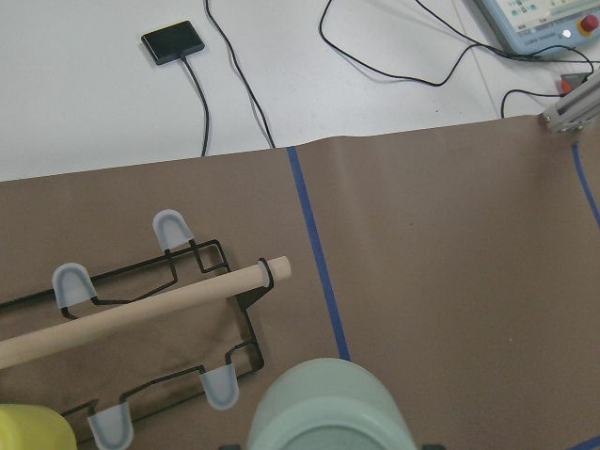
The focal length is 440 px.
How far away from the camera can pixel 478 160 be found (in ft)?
1.822

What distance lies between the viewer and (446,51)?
2.427 feet

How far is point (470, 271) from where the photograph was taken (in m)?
0.508

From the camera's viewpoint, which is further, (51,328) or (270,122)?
(270,122)

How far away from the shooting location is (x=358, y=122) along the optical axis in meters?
0.657

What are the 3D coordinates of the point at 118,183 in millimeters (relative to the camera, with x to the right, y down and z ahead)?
(-181, -42, 436)

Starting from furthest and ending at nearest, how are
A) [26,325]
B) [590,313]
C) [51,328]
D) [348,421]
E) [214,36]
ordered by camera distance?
[214,36], [590,313], [26,325], [51,328], [348,421]

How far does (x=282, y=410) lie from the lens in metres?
0.150

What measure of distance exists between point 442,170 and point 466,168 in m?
0.036

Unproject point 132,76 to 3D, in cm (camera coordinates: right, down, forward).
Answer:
(-22.4, -19.8, 58.4)

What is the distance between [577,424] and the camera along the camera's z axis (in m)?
0.488

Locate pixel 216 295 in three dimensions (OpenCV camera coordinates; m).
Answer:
(-0.049, 0.041, 0.255)

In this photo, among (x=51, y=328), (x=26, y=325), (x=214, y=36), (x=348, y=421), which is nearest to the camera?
(x=348, y=421)

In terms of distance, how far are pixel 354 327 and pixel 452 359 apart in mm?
117

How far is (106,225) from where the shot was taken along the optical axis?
422 millimetres

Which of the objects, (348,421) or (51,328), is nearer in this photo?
(348,421)

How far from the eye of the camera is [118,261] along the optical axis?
0.416 m

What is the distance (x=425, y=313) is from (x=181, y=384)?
26.4cm

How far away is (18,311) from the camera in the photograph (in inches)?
15.05

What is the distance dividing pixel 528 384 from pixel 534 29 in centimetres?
61.1

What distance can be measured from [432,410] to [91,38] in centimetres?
62.2

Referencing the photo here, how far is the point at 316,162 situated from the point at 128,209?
0.206 metres

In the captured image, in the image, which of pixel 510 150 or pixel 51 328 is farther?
pixel 510 150
